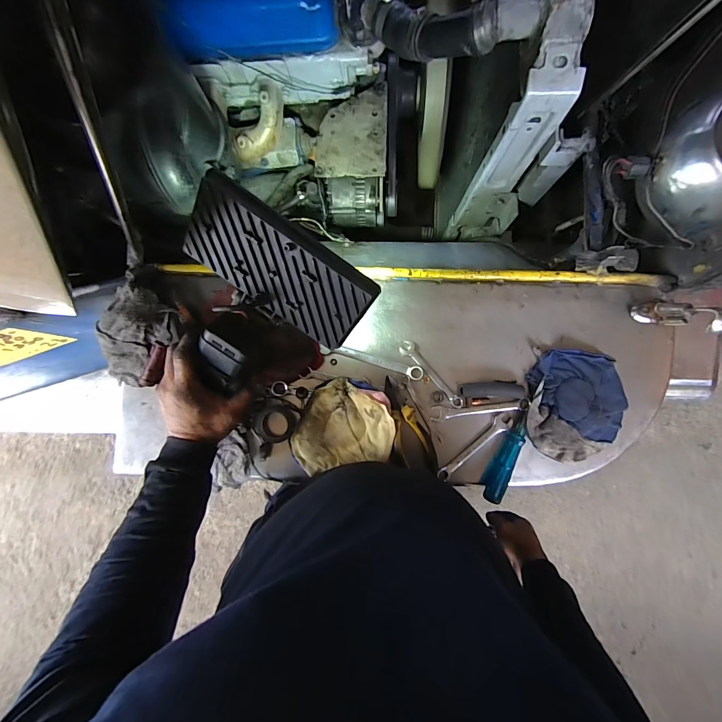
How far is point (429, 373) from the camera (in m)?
0.524
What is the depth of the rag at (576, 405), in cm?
51.2
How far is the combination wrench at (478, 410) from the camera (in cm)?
51.7
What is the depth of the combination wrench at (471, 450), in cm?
52.0
